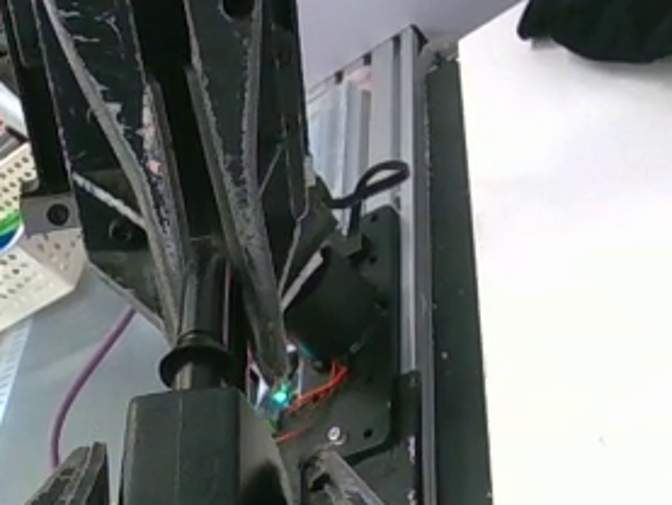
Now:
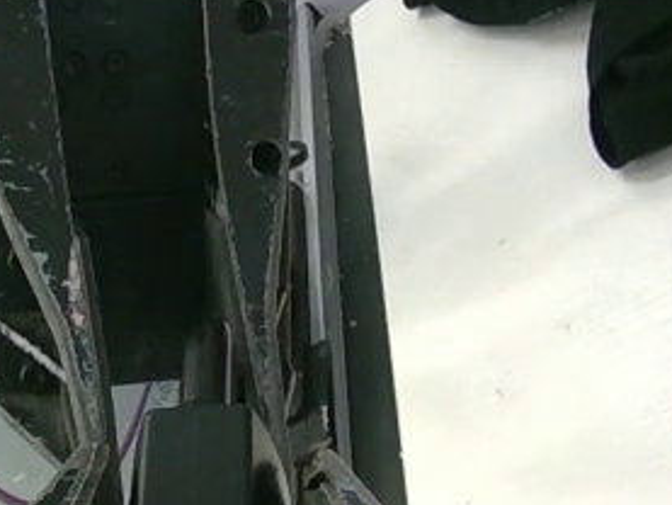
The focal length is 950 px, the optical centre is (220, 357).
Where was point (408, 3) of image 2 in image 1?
[522, 33]
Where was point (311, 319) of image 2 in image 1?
[402, 348]
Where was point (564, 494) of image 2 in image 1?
out of view
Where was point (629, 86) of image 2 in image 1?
out of view
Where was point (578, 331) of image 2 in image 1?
out of view
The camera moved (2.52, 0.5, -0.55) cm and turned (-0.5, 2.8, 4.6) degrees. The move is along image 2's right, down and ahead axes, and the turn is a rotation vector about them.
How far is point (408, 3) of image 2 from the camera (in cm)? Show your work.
Same point in image 1: (522, 33)
Lens distortion: small
Corrected for the turn = (522, 33) rotated by (0.5, -2.8, -4.6) degrees = (446, 7)
Shift in x = 446 - 408 = 38 px
Pixels from centre = 446 - 220 = 226 px
Depth = (focal length * move right - pixels from centre * move ahead) / shift = (950 * 2.52 - 226 * (-0.55)) / 38 = (2394 - (-124.3)) / 38 = 2518.3 / 38 = 66.3 cm
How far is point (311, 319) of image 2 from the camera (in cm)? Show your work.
Same point in image 1: (402, 348)
Lens distortion: small
Corrected for the turn = (402, 348) rotated by (0.5, -2.8, -4.6) degrees = (353, 327)
Shift in x = 353 - 311 = 42 px
Pixels from centre = 353 - 220 = 133 px
Depth = (focal length * move right - pixels from centre * move ahead) / shift = (950 * 2.52 - 133 * (-0.55)) / 42 = (2394 - (-73.15)) / 42 = 2467.15 / 42 = 58.7 cm
